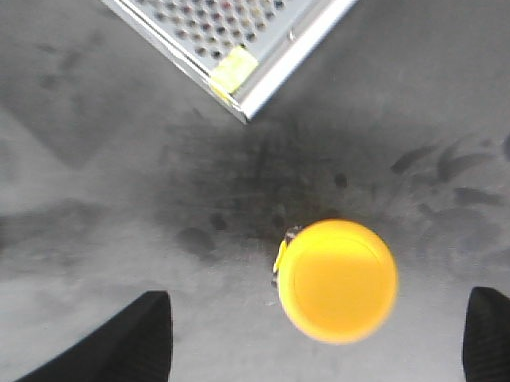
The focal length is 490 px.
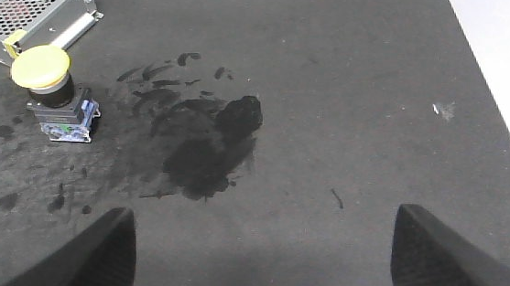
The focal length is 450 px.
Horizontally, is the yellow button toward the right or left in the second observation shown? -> Left
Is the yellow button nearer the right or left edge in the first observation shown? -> Right
